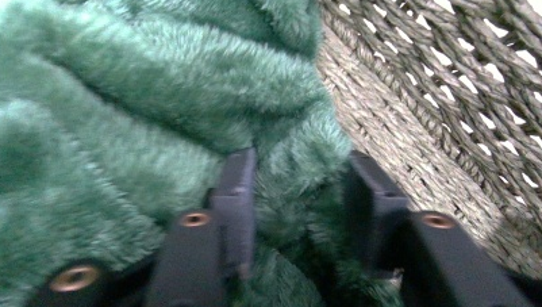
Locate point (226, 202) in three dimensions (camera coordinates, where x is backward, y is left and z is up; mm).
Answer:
(-75, 11, -12)

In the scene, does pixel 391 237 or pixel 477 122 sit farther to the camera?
pixel 477 122

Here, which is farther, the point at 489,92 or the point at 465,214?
the point at 465,214

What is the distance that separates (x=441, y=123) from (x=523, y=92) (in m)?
0.043

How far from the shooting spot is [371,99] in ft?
0.435

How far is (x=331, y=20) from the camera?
0.436 ft

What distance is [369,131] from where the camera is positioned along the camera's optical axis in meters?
0.131

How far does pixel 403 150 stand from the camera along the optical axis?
5.18 inches

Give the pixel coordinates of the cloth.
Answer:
[108, 127]

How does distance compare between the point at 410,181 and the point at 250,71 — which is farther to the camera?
the point at 410,181

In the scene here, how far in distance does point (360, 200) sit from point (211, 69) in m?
0.060

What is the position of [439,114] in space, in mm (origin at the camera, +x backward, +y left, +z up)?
(-128, -74, 17)

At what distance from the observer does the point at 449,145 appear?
132 millimetres

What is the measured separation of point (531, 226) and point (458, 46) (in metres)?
0.092

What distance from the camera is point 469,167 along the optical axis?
5.17 inches

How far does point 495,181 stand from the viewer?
5.04 inches

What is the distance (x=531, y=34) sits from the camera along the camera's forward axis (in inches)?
2.89

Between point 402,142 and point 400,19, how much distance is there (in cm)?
5.2
